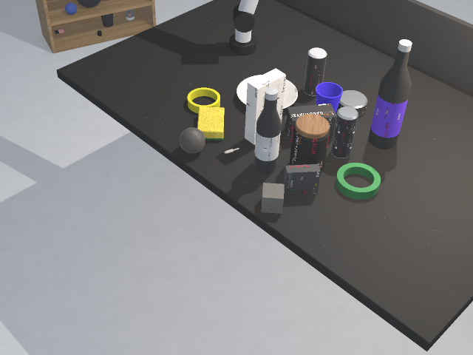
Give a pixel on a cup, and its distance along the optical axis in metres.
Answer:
(329,94), 1.812 metres

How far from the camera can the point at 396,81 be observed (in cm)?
158.5

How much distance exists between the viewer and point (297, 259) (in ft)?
7.520

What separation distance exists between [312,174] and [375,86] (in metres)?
0.519

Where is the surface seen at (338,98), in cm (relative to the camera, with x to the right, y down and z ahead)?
(27.4, -21.2, 175.2)

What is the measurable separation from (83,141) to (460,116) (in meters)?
1.556

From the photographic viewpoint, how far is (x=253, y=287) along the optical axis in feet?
7.215

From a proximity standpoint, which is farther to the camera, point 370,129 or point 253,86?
point 370,129

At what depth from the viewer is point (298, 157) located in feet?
5.242

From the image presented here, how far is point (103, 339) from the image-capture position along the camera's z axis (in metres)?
2.035

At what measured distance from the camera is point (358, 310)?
214.3 centimetres

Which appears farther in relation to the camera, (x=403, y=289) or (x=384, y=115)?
(x=384, y=115)

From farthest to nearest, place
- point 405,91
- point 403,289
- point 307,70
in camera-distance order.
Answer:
point 307,70, point 405,91, point 403,289

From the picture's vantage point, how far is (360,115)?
1824 mm

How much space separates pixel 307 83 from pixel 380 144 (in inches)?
11.68

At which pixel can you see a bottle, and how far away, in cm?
(267,134), 155.3 cm

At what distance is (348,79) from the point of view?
1.952 metres

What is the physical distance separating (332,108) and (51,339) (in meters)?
1.124

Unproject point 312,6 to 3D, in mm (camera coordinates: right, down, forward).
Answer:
(257, -581, 2205)
